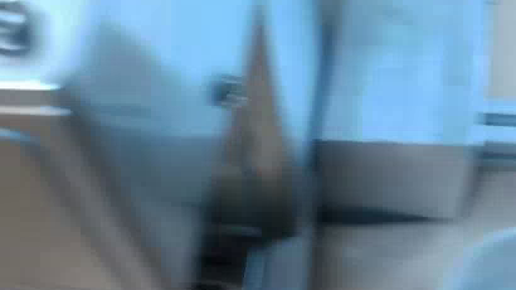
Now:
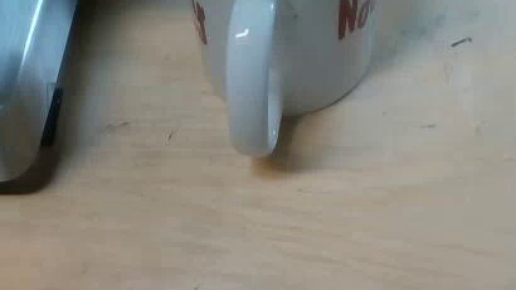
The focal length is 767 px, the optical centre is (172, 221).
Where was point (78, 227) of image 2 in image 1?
out of view
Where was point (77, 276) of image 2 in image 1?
out of view
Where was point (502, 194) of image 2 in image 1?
out of view
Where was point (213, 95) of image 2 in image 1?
out of view
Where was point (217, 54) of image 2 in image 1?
out of view
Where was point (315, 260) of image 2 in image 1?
out of view
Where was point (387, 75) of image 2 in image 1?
out of view
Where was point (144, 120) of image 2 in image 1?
out of view
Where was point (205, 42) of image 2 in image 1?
out of view
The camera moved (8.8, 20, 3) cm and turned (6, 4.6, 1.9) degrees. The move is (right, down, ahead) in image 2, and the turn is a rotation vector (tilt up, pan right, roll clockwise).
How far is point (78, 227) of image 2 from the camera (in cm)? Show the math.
Same point in image 1: out of view, so can't triangulate
Depth ≈ 33.9 cm
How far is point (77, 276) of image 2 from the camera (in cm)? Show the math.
Same point in image 1: out of view, so can't triangulate
Depth ≈ 32.5 cm
